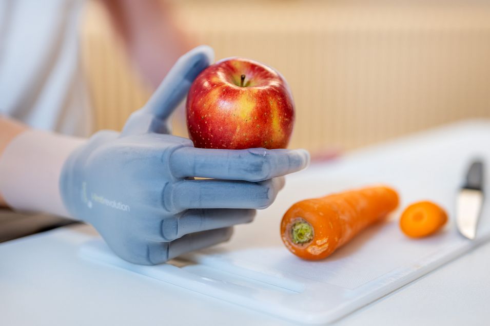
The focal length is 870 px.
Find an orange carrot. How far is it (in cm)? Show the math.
Pixel: (334, 220)
Edge pixels: (282, 241), (396, 193)
Size in pixels = sqrt((396 - 282)^2 + (241 - 193)^2) = 124 px
Actual size ≈ 9.5 cm
Distance from the camera = focal length * actual size / size in pixels = 870 * 9.5 / 124 = 66.7 cm
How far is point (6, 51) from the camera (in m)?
0.982
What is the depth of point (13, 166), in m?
0.749
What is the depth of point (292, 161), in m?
0.620
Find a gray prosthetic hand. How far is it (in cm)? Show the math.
Pixel: (164, 179)
Edge pixels: (62, 196), (308, 159)
Size in pixels = sqrt((308 - 62)^2 + (196 - 159)^2) = 249 px
Actual size ≈ 18.1 cm
Distance from the camera = focal length * actual size / size in pixels = 870 * 18.1 / 249 = 63.2 cm
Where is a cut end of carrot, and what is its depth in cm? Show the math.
Pixel: (422, 219)
Edge pixels: (399, 225), (446, 213)
Size in pixels = sqrt((446 - 399)^2 + (225 - 213)^2) = 49 px
Actual size ≈ 3.9 cm
Distance from the camera = focal length * actual size / size in pixels = 870 * 3.9 / 49 = 69.2 cm
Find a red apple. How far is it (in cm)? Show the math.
Pixel: (240, 107)
Edge pixels: (185, 104), (293, 109)
Size in pixels = sqrt((293 - 185)^2 + (109 - 104)^2) = 108 px
Actual size ≈ 7.9 cm
Distance from the camera = focal length * actual size / size in pixels = 870 * 7.9 / 108 = 63.6 cm
